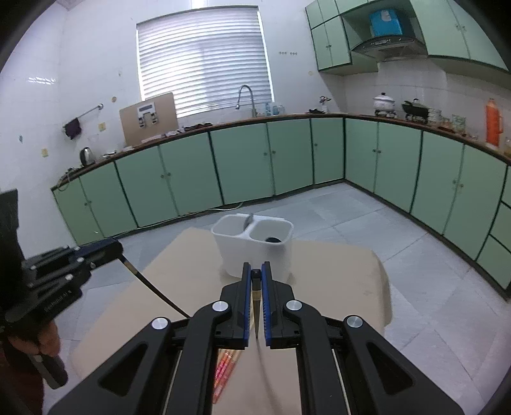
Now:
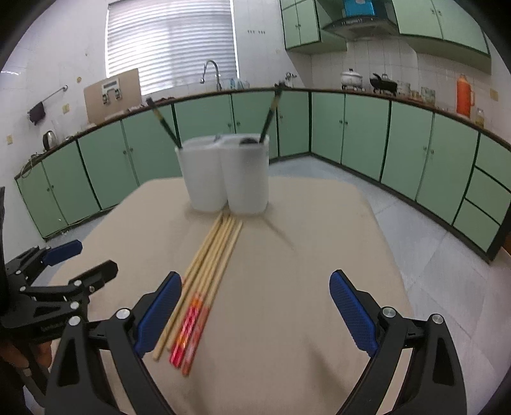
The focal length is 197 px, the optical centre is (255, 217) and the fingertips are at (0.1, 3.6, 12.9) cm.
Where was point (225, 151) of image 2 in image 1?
[253, 242]
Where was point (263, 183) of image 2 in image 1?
[284, 266]
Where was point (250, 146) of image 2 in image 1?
[274, 243]
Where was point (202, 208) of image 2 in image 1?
[233, 274]
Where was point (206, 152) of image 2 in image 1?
[237, 239]
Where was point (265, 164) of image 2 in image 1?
[287, 252]
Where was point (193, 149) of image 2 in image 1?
[225, 235]
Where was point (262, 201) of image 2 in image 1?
[284, 275]
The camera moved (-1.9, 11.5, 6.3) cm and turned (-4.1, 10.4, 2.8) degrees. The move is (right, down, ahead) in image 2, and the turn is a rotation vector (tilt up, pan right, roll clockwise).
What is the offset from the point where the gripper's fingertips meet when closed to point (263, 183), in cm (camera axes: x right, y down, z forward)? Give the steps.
Match in image 1: (284, 266)
Lens distortion: small
With the camera's turn undone = (284, 266) rotated by (4.1, -10.4, -2.8) degrees = (250, 250)
Disparity in y = 250 - 183 = 67 px
Pixels from centre = 250 - 217 = 33 px
Depth = (focal length × move down - pixels from centre × move ahead) / disparity = (197 × 11.5 - 33 × 6.3) / 67 = (2265.5 - 207.9) / 67 = 2057.6 / 67 = 30.7 cm
Right of the camera = (x - centre x) × depth / focal length = (263 - 255) × 30.7 / 197 = 1.2 cm
Down from the camera = (y - centre y) × depth / focal length = (183 - 217) × 30.7 / 197 = -5.3 cm
From the fingertips = (right, down, depth) - fingertips = (1.2, -5.3, 30.7) - (0.1, 3.6, 12.9) = (1.1, -8.9, 17.8) cm
If I closed now, would that point be between the fingertips? no
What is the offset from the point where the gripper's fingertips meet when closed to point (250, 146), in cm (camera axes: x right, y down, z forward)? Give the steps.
Match in image 1: (274, 243)
Lens distortion: small
With the camera's turn undone = (274, 243) rotated by (4.1, -10.4, -2.8) degrees = (239, 229)
Disparity in y = 229 - 146 = 83 px
Pixels from centre = 229 - 217 = 12 px
Depth = (focal length × move down - pixels from centre × move ahead) / disparity = (197 × 11.5 - 12 × 6.3) / 83 = (2265.5 - 75.6) / 83 = 2189.9 / 83 = 26.4 cm
Right of the camera ≈ -0.7 cm
Down from the camera ≈ -9.9 cm
From the fingertips = (right, down, depth) - fingertips = (-0.7, -9.9, 26.4) - (0.1, 3.6, 12.9) = (-0.8, -13.5, 13.5) cm
If I closed now, would that point be between the fingertips? no
